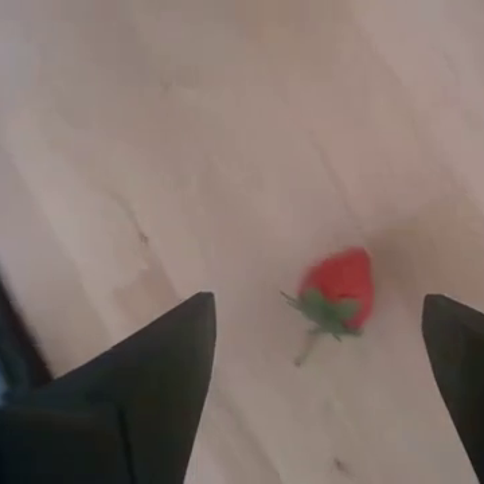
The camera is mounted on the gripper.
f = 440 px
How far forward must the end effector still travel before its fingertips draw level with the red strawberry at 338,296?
2.4 in.
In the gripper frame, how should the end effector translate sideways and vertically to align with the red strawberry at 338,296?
0.4 in right, 1.1 in down.
